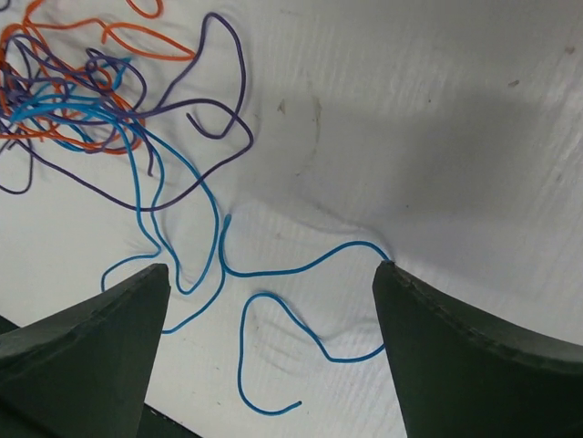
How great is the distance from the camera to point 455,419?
0.08 m

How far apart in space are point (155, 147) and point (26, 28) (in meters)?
0.10

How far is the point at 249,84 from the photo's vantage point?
172 millimetres

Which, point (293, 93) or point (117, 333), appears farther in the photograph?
point (293, 93)

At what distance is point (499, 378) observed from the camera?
2.70 inches

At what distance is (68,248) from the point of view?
0.26 metres

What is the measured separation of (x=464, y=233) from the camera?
15.7cm

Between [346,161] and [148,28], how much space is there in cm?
11.3

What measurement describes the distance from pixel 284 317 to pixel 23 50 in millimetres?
210

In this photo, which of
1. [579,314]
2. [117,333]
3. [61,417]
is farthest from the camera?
[579,314]

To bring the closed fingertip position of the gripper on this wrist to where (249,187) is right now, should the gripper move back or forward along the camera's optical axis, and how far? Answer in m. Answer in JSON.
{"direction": "forward", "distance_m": 0.040}

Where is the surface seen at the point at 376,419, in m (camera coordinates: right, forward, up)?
(0.044, 0.204, -0.104)

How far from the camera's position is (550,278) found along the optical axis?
0.493ft

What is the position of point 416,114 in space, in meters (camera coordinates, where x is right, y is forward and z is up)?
(0.047, 0.150, 0.039)

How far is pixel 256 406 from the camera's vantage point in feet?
0.78

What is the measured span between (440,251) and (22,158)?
0.26 meters

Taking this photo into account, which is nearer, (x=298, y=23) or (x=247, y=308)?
(x=298, y=23)

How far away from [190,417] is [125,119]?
0.20 m

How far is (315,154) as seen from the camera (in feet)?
0.56

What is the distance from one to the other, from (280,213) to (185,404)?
0.17m

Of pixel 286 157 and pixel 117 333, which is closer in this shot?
pixel 117 333

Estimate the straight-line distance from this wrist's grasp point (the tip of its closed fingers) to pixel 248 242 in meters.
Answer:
0.05

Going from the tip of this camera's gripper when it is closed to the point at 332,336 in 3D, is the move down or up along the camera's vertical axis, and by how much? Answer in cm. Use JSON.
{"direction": "down", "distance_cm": 4.0}

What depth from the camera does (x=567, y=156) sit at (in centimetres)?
13.6

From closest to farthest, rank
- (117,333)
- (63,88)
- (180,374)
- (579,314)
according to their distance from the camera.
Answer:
(117,333) < (579,314) < (63,88) < (180,374)

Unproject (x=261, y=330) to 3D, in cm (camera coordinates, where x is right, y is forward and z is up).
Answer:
(-1.7, 21.6, -6.1)

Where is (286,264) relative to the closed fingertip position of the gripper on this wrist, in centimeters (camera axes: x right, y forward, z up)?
(0.5, 4.6, -0.3)
